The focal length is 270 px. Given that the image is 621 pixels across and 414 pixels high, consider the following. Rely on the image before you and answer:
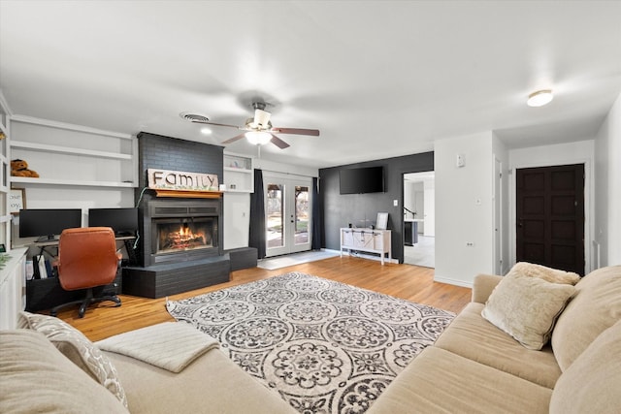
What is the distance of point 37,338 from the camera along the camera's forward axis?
2.66ft

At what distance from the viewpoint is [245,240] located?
19.0 feet

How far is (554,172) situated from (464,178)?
2026mm

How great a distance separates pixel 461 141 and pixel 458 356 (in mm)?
3490

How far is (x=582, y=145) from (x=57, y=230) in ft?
25.3

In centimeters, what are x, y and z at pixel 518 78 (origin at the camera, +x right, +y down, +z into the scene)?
(175, -108, 224)

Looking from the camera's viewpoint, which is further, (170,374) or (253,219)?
(253,219)

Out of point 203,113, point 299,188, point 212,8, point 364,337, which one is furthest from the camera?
point 299,188

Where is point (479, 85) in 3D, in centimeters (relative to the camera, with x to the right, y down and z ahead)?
(152, -109, 239)

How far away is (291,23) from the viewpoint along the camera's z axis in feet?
5.24

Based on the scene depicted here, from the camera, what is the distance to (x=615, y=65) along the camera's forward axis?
2027 millimetres

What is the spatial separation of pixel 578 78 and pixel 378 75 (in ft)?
5.50

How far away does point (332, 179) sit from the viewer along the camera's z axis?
716cm

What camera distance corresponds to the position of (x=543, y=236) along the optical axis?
4.76 meters

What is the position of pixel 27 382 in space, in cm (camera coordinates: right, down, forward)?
(-63, 39, 59)

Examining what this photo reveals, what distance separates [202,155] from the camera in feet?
14.9

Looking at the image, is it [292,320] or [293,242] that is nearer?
[292,320]

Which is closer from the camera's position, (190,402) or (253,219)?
(190,402)

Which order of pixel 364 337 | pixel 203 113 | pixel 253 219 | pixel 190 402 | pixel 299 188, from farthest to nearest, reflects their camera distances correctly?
pixel 299 188 → pixel 253 219 → pixel 203 113 → pixel 364 337 → pixel 190 402

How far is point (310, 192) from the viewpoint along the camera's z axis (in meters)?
7.32

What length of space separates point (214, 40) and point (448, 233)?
4001 millimetres

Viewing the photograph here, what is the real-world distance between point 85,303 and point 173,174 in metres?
2.01

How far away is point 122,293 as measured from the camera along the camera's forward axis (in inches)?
148
